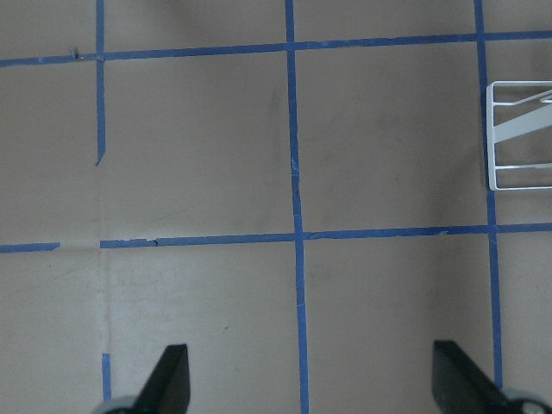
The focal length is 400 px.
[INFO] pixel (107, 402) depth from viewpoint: 50.0 cm
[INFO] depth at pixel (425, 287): 49.2 cm
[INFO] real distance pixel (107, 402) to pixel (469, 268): 47.8 cm
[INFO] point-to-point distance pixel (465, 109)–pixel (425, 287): 22.5 cm
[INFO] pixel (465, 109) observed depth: 49.5 cm
